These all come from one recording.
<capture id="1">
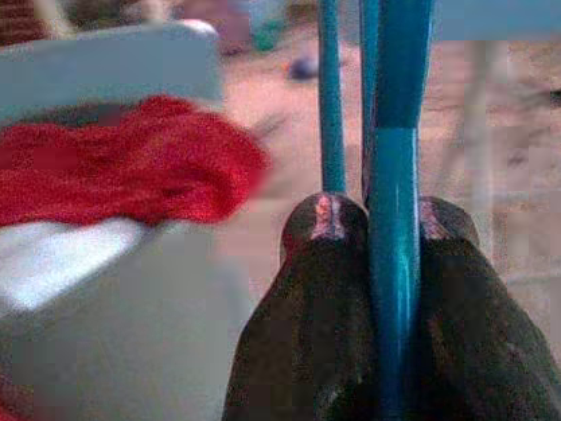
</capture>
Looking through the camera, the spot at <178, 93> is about 61.5 cm away.
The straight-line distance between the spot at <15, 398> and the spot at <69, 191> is 14.8 cm.
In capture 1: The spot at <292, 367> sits 5.9 cm from the camera.
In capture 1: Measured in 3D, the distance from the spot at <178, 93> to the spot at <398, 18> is 57.3 cm.
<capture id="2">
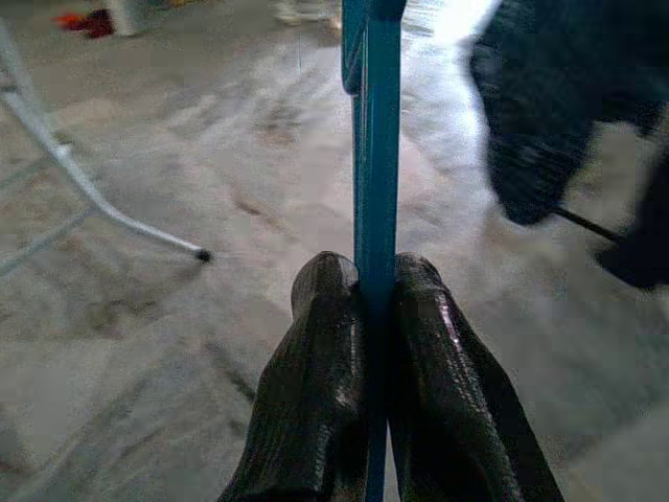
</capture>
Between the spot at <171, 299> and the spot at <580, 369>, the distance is 80.7 cm.
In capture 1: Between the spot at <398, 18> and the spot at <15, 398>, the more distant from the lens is the spot at <15, 398>.
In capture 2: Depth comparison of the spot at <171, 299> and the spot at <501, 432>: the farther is the spot at <171, 299>.
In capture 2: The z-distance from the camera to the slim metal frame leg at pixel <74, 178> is 78.1 cm.
